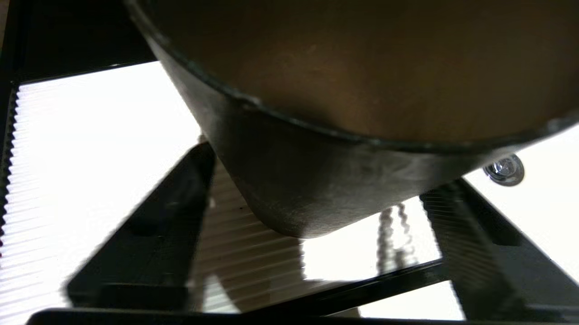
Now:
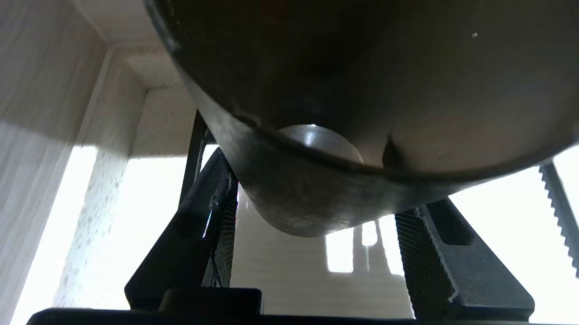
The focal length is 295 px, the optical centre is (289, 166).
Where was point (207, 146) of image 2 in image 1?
[17, 91]
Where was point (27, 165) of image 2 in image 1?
out of view
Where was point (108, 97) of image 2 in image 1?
out of view
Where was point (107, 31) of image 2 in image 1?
out of view
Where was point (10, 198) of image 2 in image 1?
out of view
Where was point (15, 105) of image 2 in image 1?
out of view
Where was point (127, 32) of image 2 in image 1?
out of view
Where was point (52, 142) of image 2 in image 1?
out of view
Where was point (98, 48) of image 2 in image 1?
out of view
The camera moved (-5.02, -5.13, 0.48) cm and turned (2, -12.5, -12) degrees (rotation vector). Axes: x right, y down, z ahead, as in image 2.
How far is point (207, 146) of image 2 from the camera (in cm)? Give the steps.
Same point in image 1: (17, 91)
Lens distortion: small
Without the rotation = (17, 91) rotated by (-2, 12.5, 12) degrees = (135, 71)
Parallax in y = 71 - 146 = -75 px
Pixels from centre = 71 - 166 = -95 px
Depth = (focal length × move down - pixels from centre × move ahead) / parallax = (295 × (-5.13) - (-95) × 0.48) / (-75) = (-1513.35 - (-45.6)) / (-75) = -1467.75 / (-75) = 19.6 cm
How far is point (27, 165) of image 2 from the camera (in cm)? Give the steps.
Same point in image 1: out of view, so can't triangulate
Depth by eye ≈ 19.0 cm
